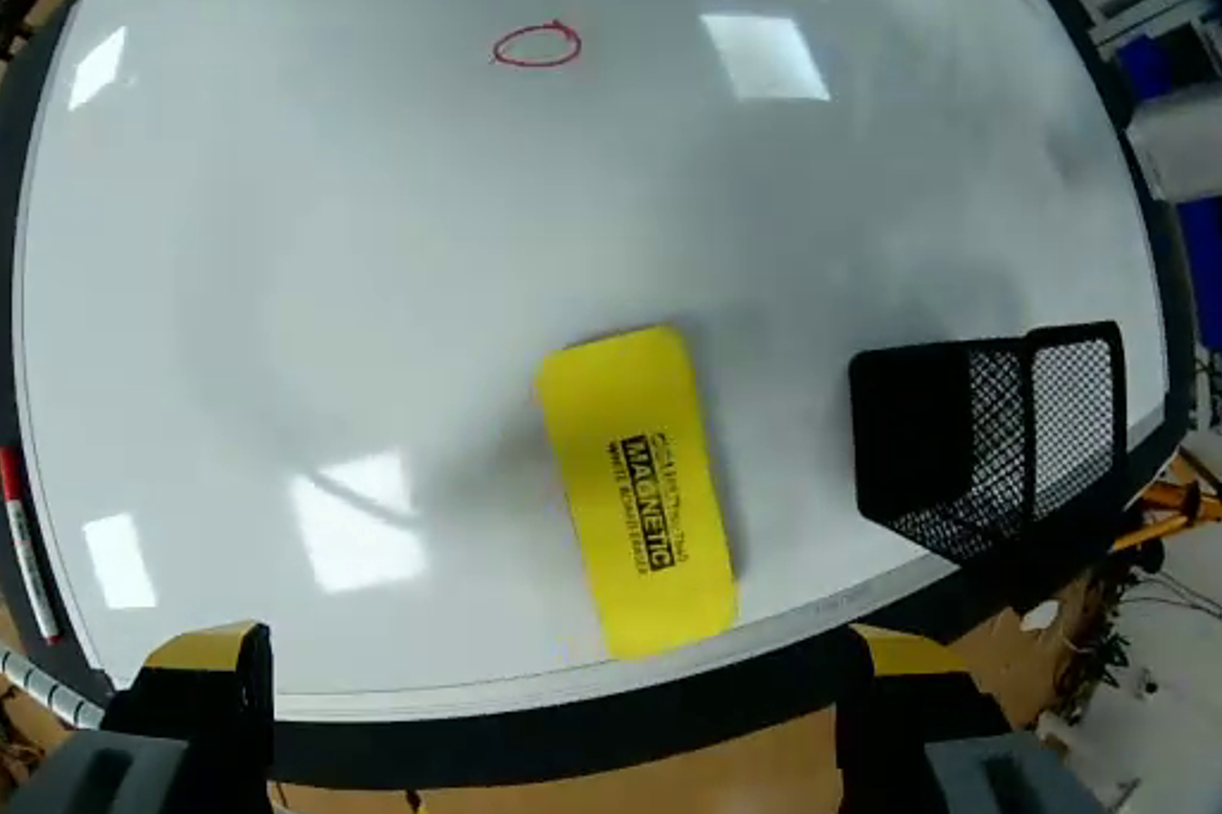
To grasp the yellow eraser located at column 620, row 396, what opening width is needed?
4.7 cm
